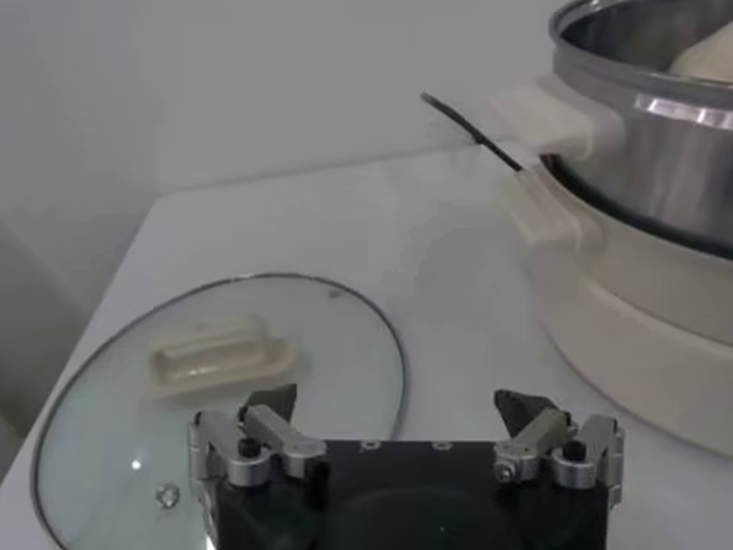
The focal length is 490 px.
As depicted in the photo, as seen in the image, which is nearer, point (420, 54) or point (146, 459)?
point (146, 459)

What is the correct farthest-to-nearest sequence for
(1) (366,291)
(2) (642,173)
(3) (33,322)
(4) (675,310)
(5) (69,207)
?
(3) (33,322) → (5) (69,207) → (1) (366,291) → (4) (675,310) → (2) (642,173)

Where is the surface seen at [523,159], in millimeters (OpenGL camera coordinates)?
(204, 149, -634)

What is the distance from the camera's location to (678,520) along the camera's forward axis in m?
0.284

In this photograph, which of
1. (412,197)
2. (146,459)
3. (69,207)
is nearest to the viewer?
(146,459)

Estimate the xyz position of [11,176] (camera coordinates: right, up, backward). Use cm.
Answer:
(-46.8, 13.0, -64.9)

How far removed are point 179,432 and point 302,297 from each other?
164mm

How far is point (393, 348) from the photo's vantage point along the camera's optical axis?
0.412 meters

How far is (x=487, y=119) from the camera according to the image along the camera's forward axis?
0.669 meters

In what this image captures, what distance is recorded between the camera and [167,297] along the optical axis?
51.0 cm

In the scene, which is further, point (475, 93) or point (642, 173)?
point (475, 93)

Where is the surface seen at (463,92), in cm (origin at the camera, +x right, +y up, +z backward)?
(12.8, 23.9, -64.2)

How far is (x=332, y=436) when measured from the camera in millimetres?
354

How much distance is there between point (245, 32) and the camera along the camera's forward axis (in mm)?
576

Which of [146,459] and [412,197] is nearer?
[146,459]

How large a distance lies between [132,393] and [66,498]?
90mm

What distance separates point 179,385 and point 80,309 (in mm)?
529

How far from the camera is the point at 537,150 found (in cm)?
25.5

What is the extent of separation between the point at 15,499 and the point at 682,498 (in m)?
0.445

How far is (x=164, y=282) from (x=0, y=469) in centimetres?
43.8

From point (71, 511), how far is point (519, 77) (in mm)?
650

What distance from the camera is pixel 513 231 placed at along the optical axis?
524 millimetres

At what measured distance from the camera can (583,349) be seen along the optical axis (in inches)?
13.59
